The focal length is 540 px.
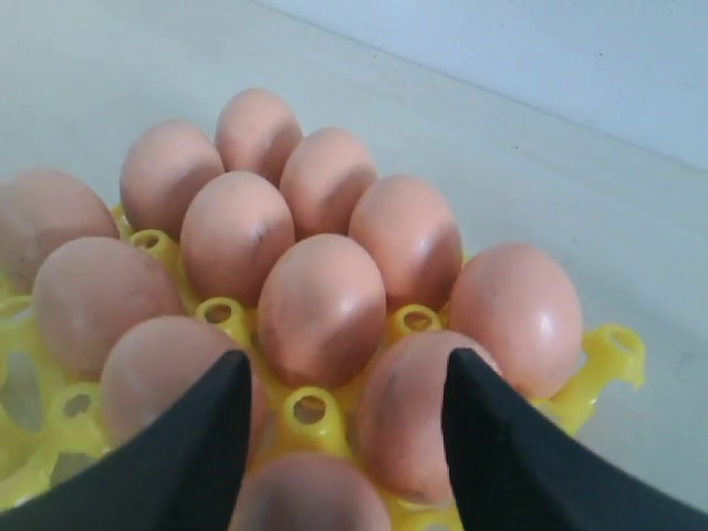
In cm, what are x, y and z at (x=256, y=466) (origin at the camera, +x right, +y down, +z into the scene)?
(-2.6, 6.0, 14.7)

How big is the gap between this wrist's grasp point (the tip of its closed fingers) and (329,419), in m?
0.040

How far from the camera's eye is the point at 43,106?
375 millimetres

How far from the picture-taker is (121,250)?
0.586 ft

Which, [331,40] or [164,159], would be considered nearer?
[164,159]

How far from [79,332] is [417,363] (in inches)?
3.99

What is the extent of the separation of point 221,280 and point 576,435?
0.141 m

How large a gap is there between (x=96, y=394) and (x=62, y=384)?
1.00 inches

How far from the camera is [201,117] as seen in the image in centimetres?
36.7

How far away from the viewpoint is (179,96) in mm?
388

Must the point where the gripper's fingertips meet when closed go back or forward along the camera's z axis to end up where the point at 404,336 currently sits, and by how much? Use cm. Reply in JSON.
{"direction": "forward", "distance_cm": 4.5}

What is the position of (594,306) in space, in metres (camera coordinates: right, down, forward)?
(0.110, 0.029, 0.249)

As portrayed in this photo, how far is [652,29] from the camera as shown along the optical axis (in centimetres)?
31.2

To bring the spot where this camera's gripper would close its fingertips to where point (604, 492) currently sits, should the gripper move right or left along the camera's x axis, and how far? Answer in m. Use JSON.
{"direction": "right", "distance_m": 0.031}

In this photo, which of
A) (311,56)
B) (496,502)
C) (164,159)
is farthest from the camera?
(311,56)

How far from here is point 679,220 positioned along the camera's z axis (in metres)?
0.293

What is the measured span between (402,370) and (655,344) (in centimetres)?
14.2

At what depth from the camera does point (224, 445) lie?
0.317 feet

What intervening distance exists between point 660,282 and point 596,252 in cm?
3.1

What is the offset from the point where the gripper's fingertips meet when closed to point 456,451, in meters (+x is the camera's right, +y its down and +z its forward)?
(0.021, 0.010, -0.012)

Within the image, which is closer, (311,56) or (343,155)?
(343,155)

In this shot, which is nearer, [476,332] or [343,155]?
[476,332]

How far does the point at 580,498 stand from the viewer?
6.6 centimetres

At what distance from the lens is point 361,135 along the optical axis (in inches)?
13.95

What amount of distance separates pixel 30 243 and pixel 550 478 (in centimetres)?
18.6

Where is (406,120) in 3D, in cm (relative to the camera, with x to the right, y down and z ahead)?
(3.7, -8.3, 36.9)

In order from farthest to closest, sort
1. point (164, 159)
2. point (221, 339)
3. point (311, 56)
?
point (311, 56) → point (164, 159) → point (221, 339)
